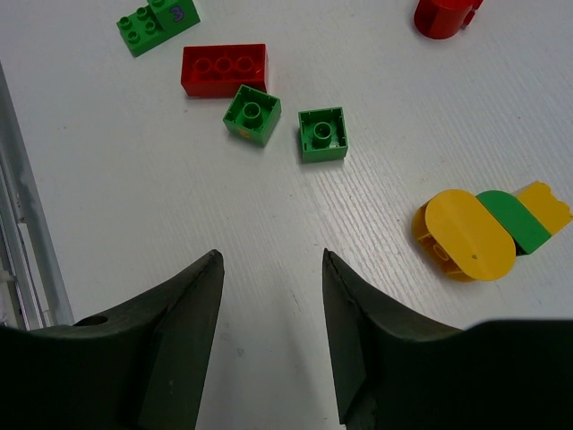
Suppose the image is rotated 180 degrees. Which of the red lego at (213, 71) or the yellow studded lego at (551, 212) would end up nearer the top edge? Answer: the yellow studded lego
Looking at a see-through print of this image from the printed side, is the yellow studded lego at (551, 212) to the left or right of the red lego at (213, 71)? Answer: right
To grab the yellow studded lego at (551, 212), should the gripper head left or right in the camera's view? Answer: right
